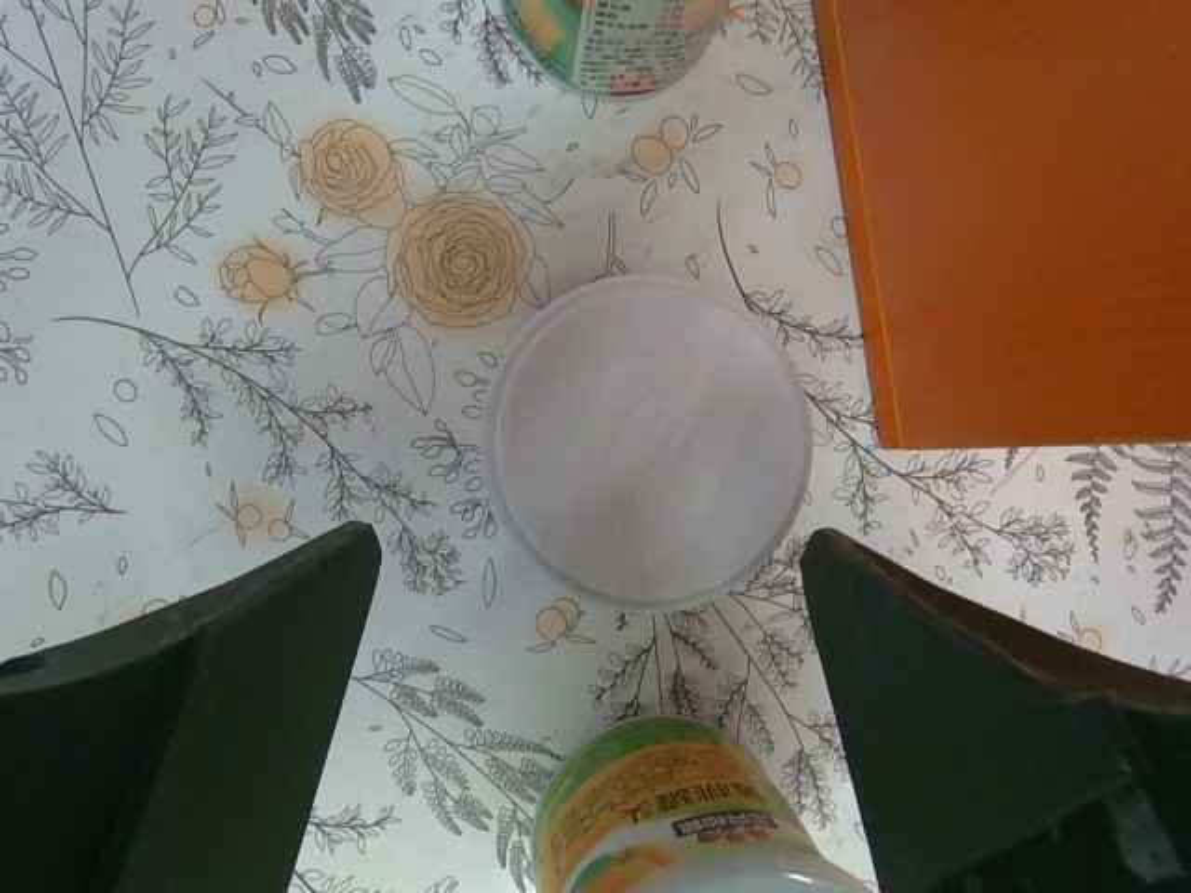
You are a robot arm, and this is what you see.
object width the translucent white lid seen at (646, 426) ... 6 cm
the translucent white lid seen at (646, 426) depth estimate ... 14 cm
